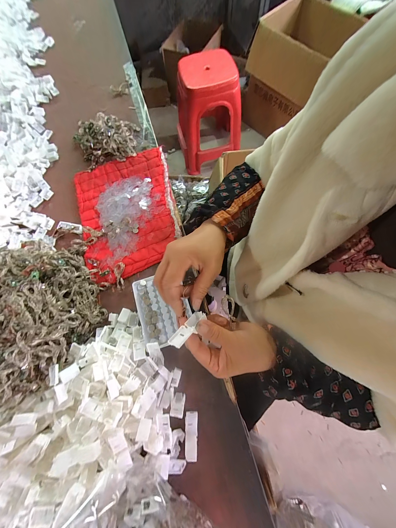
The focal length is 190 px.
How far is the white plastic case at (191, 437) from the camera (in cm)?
30.6
